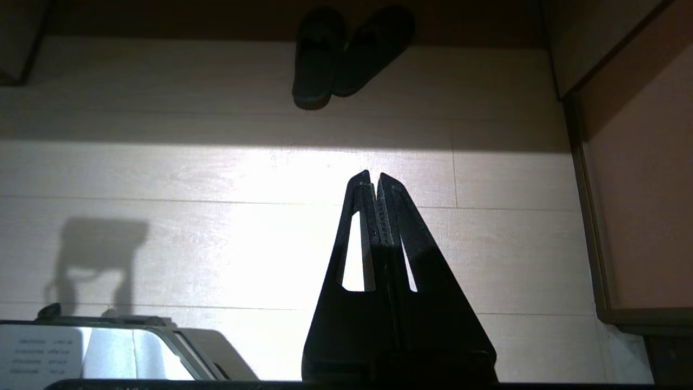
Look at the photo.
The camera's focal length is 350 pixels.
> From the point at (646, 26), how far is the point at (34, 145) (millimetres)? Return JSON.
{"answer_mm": 1126}
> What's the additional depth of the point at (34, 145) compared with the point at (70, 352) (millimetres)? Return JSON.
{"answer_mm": 334}
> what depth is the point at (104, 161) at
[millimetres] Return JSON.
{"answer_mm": 694}
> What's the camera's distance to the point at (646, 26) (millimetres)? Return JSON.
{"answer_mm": 550}
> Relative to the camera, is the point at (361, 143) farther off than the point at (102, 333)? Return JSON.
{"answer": true}
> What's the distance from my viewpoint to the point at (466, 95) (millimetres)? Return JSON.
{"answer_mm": 755}
